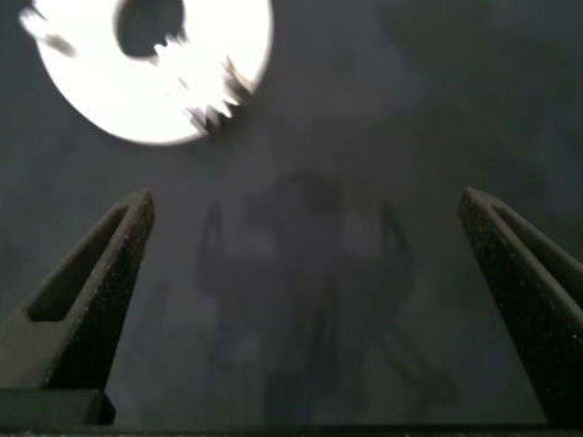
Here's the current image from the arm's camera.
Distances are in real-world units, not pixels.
(1) Report the point-to-point distance between point (418,296) and point (26,393). No need to be exact. Answer in a sentence.
Solution: My estimate is 0.22 m.
(2) Report the point-to-point distance between point (129,270) and point (417,96). No need to be exact. Answer in a sentence.
Solution: My estimate is 0.20 m.
(3) Report the point-to-point distance between point (213,296) and point (473,126). No need to be exact. Answer in a sentence.
Solution: My estimate is 0.19 m.
(4) Compare point (129,270) with point (213,296): which one is closer to the camera? Answer in a sentence.
Solution: The nearer one is point (129,270).
(5) How far does the camera sit from point (440,30)? No need to be exact. Answer in a sentence.
Solution: The depth is 0.23 m.
(6) Tell me the distance between the camera and point (418,296). No need to be exact. Answer in a sentence.
Solution: I'd say 0.25 m.
(7) Point (26,393) — depth? No need to be exact. Answer in a sentence.
Solution: It's 0.06 m away.
